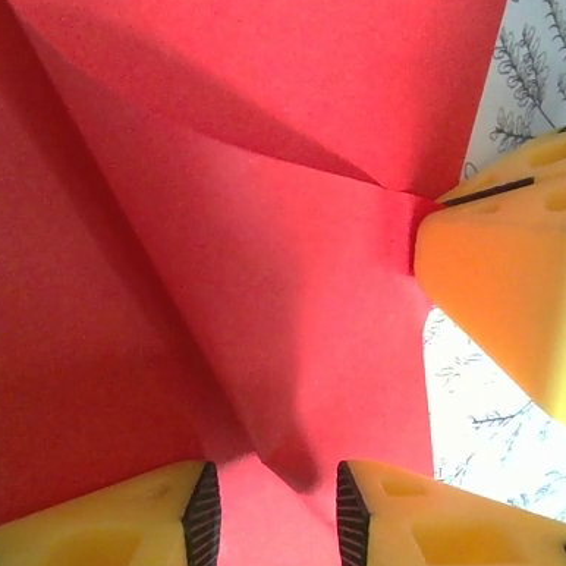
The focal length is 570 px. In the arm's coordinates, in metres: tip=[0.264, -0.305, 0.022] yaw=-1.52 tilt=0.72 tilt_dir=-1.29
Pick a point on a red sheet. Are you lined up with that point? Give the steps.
Red sheet: at (194, 120)
Where the gripper would land if lowered straight down: (248, 463)
Gap right in the picture ≈ -0.008 m
Gap up in the picture ≈ 0.058 m
Picture right, in the arm's axes = (cos(yaw), sin(yaw)) = (cos(-1.52), sin(-1.52)) = (0.051, -0.999)
Picture up, in the arm's axes = (-sin(yaw), cos(yaw)) = (0.999, 0.051)
Move = gap right · picture right + gap up · picture up = -0.008 · (0.051, -0.999) + 0.058 · (0.999, 0.051) = (0.058, 0.011) m
Goal = tip + move = (0.264, -0.305) + (0.058, 0.011) = (0.322, -0.294) m
Distance to move = √(0.058² + 0.011²) = 0.059 m
Lined up (within 0.02 m)? 0.059 ≥ 0.02, so no
